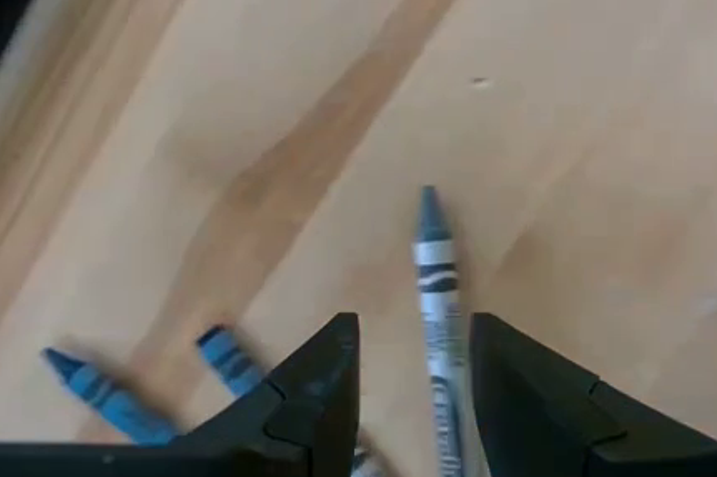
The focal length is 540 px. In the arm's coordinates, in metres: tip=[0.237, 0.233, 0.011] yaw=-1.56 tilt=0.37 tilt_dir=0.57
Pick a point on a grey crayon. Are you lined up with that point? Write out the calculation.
Grey crayon: at (438, 343)
Spot straight below the gripper: (428, 328)
Error right in the picture: about 0.002 m
Error up in the picture: about -0.003 m
Picture right, in the arm's axes = (cos(yaw), sin(yaw)) = (cos(-1.56), sin(-1.56)) = (0.011, -1.000)
Picture up, in the arm's axes = (-sin(yaw), cos(yaw)) = (1.000, 0.011)
Move = error right * picture right + error up * picture up = 0.002 * (0.011, -1.000) + (-0.003) * (1.000, 0.011) = (-0.003, -0.002) m
Goal = tip + move = (0.237, 0.233) + (-0.003, -0.002) = (0.234, 0.231) m
Length of the move = sqrt((-0.003)^2 + (-0.002)^2) = 0.004 m
Lined up (within 0.02 m)? 0.004 < 0.02, so yes
